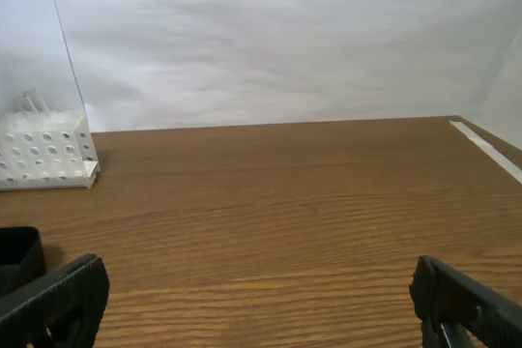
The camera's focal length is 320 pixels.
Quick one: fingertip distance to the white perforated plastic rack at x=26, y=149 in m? 0.438 m
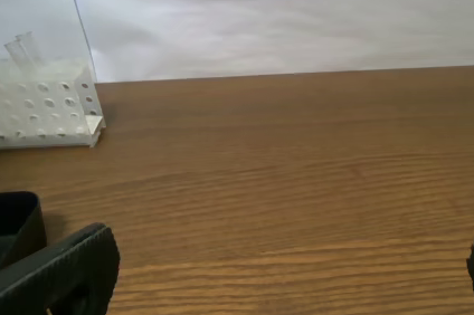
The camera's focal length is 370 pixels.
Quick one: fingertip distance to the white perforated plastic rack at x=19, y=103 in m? 0.440 m
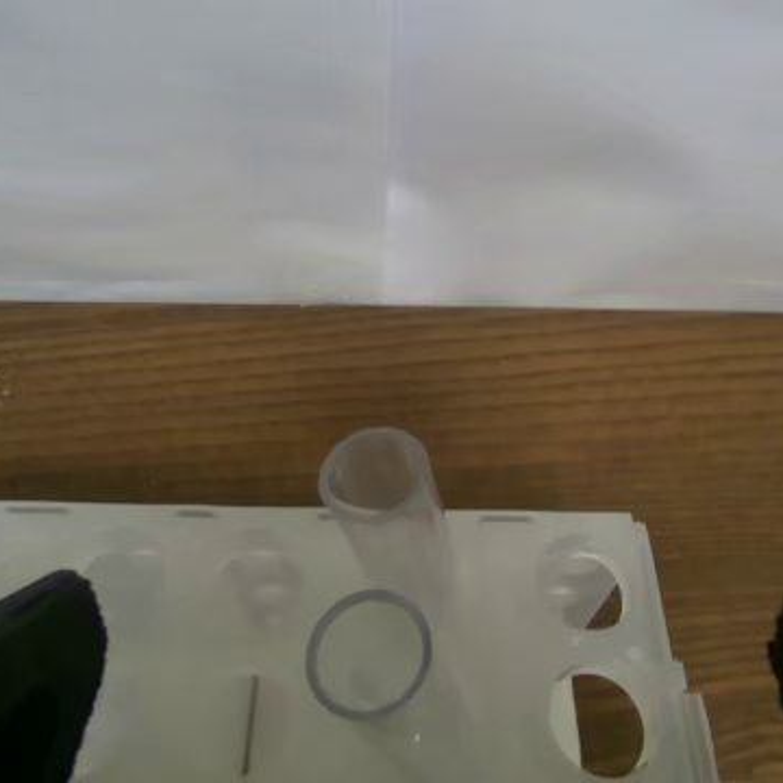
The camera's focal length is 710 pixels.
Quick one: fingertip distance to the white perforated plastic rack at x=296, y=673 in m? 0.042 m
